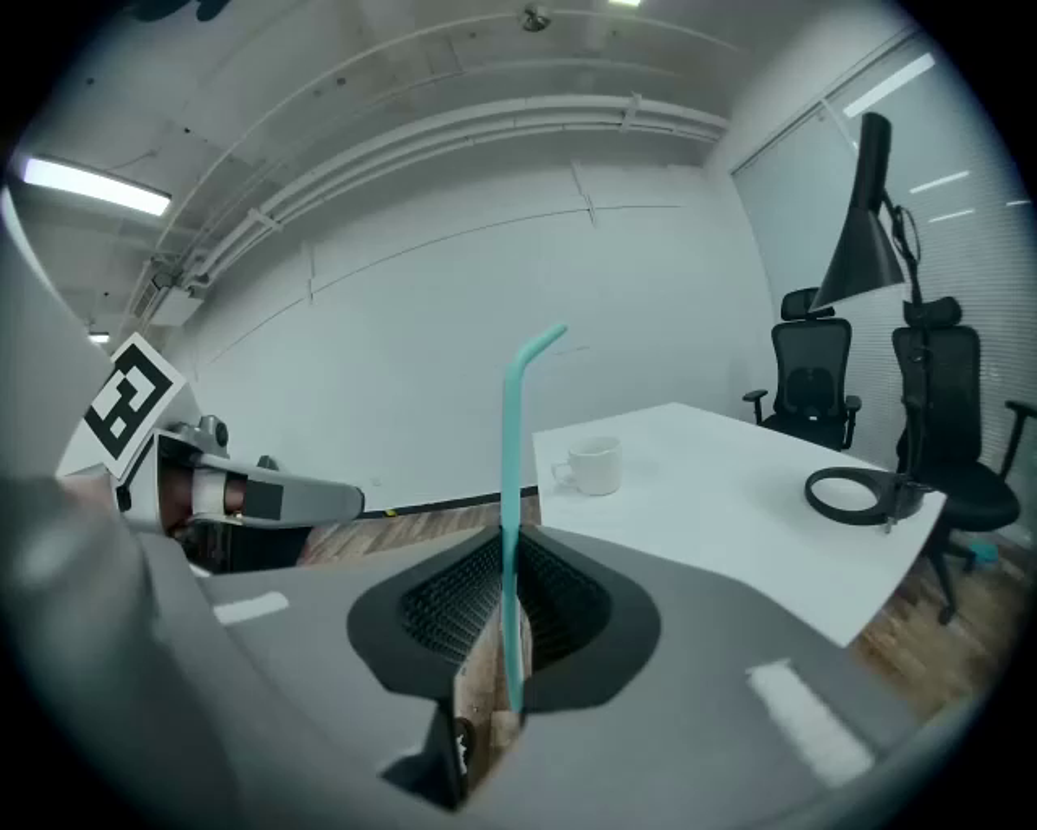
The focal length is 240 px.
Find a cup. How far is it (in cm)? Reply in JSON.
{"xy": [595, 466], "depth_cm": 39.9}
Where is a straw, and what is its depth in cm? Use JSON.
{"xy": [512, 503], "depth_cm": 10.7}
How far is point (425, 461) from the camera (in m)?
1.80
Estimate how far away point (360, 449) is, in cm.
180.0
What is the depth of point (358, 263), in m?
1.56
